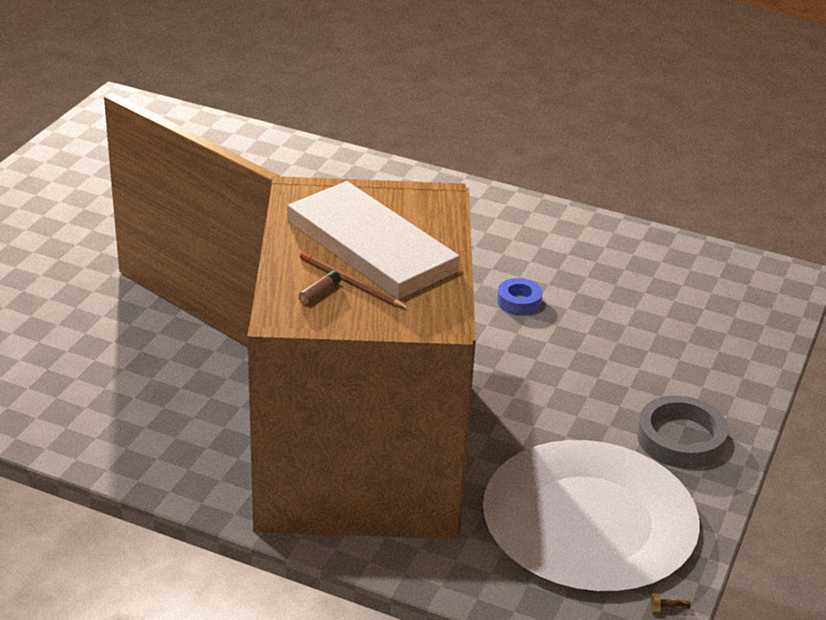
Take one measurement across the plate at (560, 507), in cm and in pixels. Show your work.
Actual span ≈ 23.0 cm
Edge pixels: (486, 489), (696, 541)
Span in the image = √((696 - 486)² + (541 - 489)²) = 216 px
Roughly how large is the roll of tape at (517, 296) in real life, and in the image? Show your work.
Actual span ≈ 5.7 cm
Edge pixels: (497, 294), (541, 299)
Span in the image = √((541 - 497)² + (299 - 294)²) = 44 px
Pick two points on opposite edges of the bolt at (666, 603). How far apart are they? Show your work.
Actual span ≈ 4.2 cm
Edge pixels: (650, 603), (690, 603)
Span in the image = 690 - 650 = 40 px
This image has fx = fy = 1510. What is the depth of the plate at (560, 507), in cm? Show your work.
Depth = focal length × actual span / span in the image = 1510 × 23.0 / 216 = 160.8 cm
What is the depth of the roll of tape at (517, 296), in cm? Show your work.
Depth = focal length × actual span / span in the image = 1510 × 5.7 / 44 = 195.6 cm
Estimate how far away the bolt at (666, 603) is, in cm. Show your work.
Depth = focal length × actual span / span in the image = 1510 × 4.2 / 40 = 158.6 cm
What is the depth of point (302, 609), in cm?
265.0
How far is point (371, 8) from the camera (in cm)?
464.5
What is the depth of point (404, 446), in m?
1.53
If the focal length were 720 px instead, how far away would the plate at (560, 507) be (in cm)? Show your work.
Depth = focal length × actual span / span in the image = 720 × 23.0 / 216 = 76.7 cm
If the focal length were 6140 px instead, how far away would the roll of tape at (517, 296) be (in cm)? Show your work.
Depth = focal length × actual span / span in the image = 6140 × 5.7 / 44 = 795.4 cm
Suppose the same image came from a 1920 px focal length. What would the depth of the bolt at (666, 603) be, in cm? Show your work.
Depth = focal length × actual span / span in the image = 1920 × 4.2 / 40 = 201.6 cm
